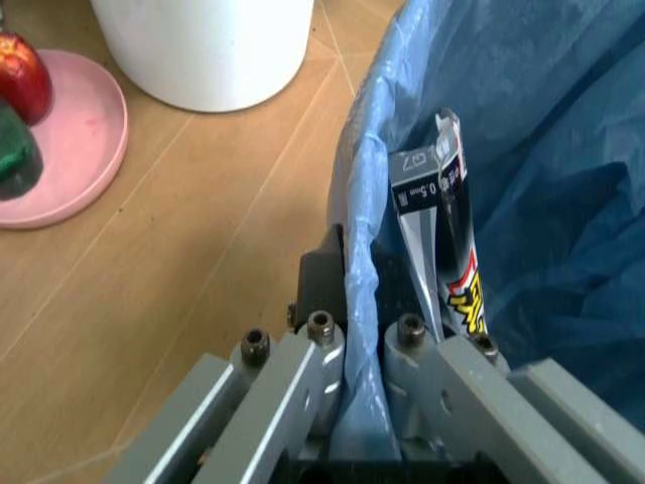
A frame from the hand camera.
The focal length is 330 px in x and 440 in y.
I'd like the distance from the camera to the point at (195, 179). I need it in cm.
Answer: 47.1
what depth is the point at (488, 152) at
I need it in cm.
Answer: 19.9
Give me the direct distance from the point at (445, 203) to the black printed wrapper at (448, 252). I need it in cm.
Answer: 1.9
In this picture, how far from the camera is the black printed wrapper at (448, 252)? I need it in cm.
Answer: 16.2
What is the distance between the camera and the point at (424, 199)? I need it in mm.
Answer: 157
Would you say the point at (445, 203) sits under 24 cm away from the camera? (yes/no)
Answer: yes
